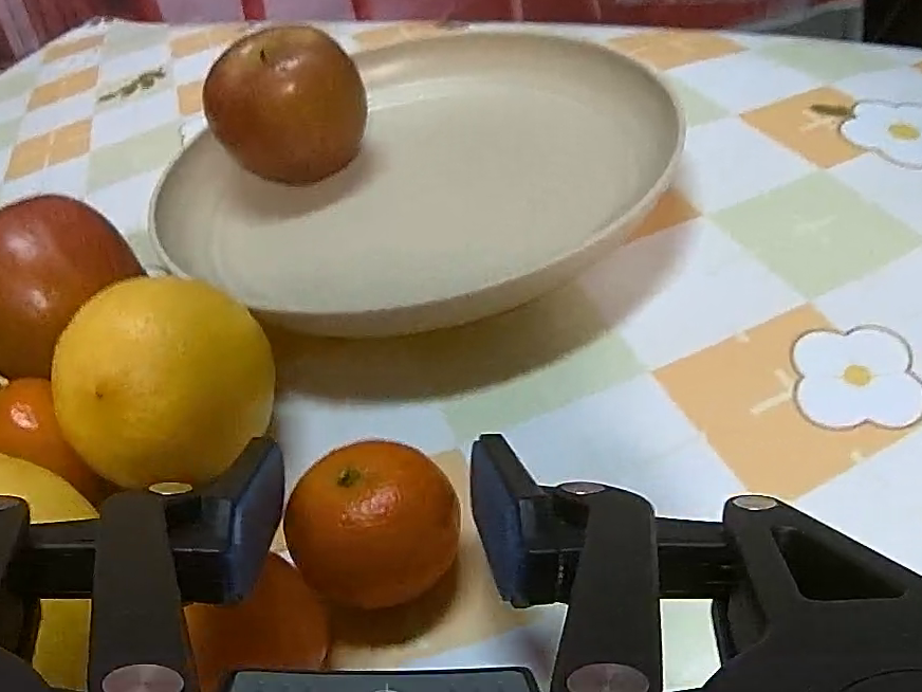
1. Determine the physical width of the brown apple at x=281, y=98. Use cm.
5.9 centimetres
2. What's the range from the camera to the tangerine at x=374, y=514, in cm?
15.1 centimetres
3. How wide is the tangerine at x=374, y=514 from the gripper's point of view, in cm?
3.6 centimetres
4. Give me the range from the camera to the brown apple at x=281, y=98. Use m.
0.286 metres
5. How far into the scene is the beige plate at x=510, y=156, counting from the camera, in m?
0.300 metres
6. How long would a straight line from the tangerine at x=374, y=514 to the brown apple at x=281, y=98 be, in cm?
17.8 centimetres
